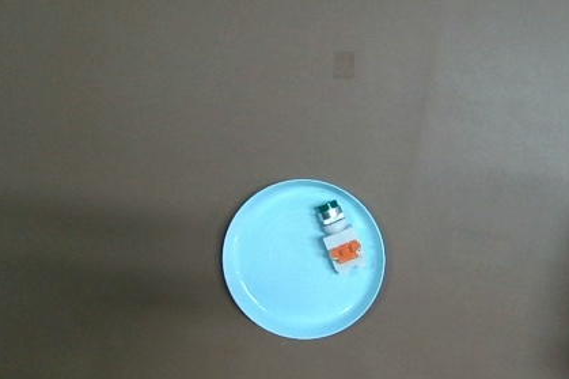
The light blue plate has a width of 184 millimetres.
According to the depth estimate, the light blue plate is 612 millimetres from the camera.
